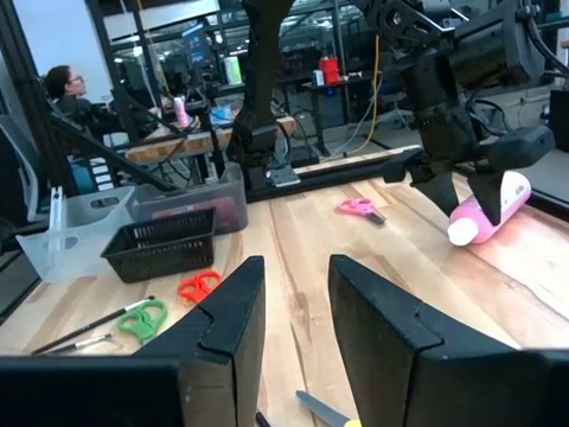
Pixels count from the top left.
Prompt: Along the viewing direction, how far away is pixel (420, 322)? (Unit: cm) Roughly is fine. Write numbers in words.
Response: Seven centimetres.

Prompt: Which one's further back, pixel (109, 236) or pixel (76, 332)?
Response: Pixel (109, 236).

Prompt: Estimate the camera's range to pixel (345, 44). (Unit: cm) Roughly is fine. Write numbers in words.
Response: Three hundred eighty-three centimetres.

Prompt: Are the camera and pixel (196, 210) separated by more than 100 centimetres?
Response: No.

Prompt: Compared with pixel (448, 307), is pixel (483, 118) closer to the camera?
Response: No.

Prompt: Using depth, how far is pixel (448, 307) from pixel (420, 322)? (Unit: cm) Roughly is fine. Write numbers in words.
Response: Thirty-four centimetres.

Prompt: Any idea how far pixel (483, 118) is from pixel (109, 236)? (Unit: cm) Roughly is fine. Write numbers in words.
Response: Fifty-two centimetres.

